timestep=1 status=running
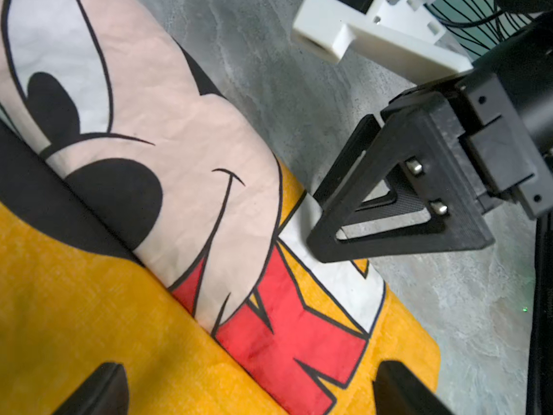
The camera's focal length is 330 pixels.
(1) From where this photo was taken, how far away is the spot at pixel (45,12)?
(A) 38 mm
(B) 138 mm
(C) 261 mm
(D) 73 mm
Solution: (B)
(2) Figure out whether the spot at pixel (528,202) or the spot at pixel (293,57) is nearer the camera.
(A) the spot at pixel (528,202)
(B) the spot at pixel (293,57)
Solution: (A)
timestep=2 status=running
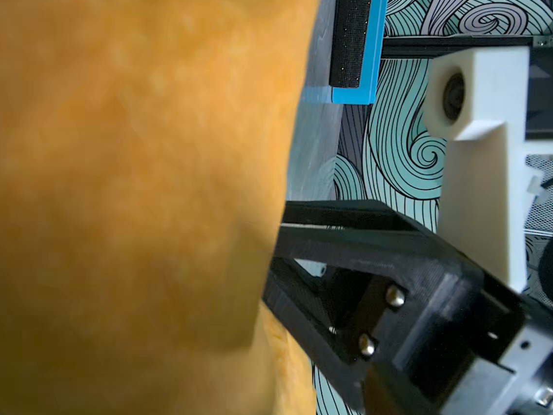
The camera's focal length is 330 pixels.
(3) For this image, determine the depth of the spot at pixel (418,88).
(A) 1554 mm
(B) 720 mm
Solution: (B)
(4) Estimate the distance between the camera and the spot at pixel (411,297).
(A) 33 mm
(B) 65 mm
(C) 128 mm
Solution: (C)
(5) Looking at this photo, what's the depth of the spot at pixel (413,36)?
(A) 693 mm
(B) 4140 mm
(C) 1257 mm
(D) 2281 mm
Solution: (A)
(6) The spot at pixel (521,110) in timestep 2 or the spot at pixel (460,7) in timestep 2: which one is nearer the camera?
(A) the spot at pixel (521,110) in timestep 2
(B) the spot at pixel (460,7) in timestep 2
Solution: (A)
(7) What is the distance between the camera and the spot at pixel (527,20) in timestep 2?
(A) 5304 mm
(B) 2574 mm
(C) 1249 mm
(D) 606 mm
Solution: (D)
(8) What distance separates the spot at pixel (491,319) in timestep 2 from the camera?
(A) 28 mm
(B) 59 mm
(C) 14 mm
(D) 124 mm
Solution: (D)
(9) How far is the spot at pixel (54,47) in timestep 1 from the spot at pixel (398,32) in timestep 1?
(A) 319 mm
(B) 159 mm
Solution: (B)
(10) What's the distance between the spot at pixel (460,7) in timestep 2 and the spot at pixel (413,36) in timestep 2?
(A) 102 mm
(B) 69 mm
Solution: (A)
